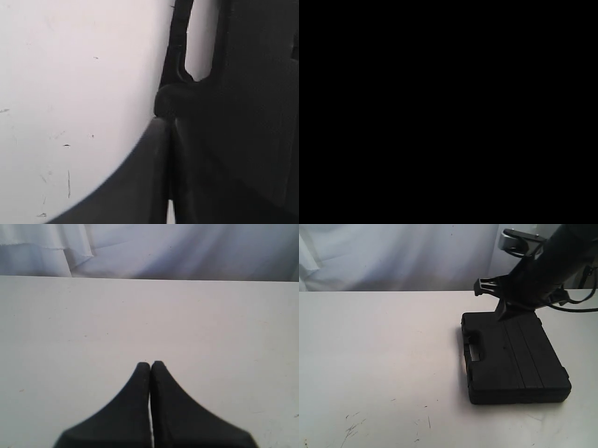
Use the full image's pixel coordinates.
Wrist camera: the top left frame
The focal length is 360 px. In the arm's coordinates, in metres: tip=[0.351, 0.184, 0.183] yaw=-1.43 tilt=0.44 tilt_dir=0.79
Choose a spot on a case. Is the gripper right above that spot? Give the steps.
Case: at (283, 51)
Spot straight below the gripper: (217, 113)
Error right in the picture ≈ 0.043 m
Error up in the picture ≈ 0.044 m
Picture right, in the arm's axes = (cos(yaw), sin(yaw)) = (cos(-1.43), sin(-1.43)) = (0.140, -0.990)
Picture up, in the arm's axes = (-sin(yaw), cos(yaw)) = (0.990, 0.140)
Move = error right · picture right + error up · picture up = 0.043 · (0.140, -0.990) + 0.044 · (0.990, 0.140) = (0.050, -0.036) m
New position = tip + move = (0.351, 0.184) + (0.050, -0.036) = (0.401, 0.148) m
Length of the move = √(0.050² + (-0.036)²) = 0.062 m
Lined up (within 0.02 m)? 0.062 ≥ 0.02, so no
